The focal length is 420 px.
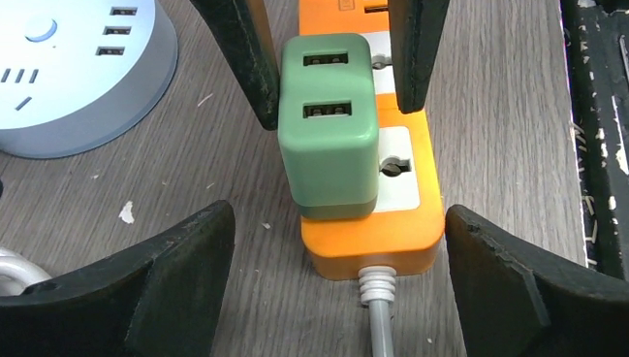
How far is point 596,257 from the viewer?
0.508 feet

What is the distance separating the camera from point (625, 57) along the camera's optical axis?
19.0 centimetres

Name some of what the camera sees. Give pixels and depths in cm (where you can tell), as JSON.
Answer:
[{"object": "grey cable", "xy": [384, 342]}, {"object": "round white-and-blue power hub", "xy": [43, 32], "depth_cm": 19.9}]

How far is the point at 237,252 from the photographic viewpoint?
0.572ft

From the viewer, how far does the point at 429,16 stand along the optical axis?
0.303ft

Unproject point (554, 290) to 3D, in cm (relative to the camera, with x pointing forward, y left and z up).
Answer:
(6.9, -4.1, -1.9)

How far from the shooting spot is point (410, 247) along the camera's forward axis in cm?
13.4

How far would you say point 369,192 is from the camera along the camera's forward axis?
0.123 meters

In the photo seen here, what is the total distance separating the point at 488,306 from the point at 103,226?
0.524 ft

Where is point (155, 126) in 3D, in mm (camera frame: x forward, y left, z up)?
(209, 77, 25)

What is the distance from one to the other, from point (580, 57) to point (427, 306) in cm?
14.6

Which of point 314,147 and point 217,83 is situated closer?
point 314,147

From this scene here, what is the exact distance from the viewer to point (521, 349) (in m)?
0.083

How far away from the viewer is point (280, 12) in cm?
23.4

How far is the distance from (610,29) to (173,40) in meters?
0.227

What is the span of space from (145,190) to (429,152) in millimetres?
126

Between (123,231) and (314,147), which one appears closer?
(314,147)

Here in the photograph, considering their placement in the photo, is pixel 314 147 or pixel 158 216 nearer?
pixel 314 147
